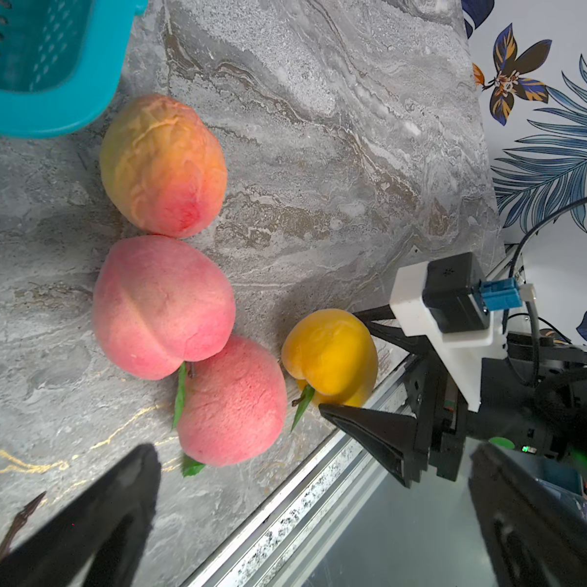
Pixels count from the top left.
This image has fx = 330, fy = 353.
Which is farther from the fingertips of the gripper in this image, the wrinkled yellow-orange peach at (163, 168) or the pink peach at (163, 294)?

wrinkled yellow-orange peach

Taking the teal basket at (10, 68) as the fixed target, in which direction, right or left, must the pink peach at (163, 294) travel within the frame?

left

Direction in the image for moving the wrinkled yellow-orange peach at (163, 168) to the teal basket at (10, 68)? Answer up or down.

up

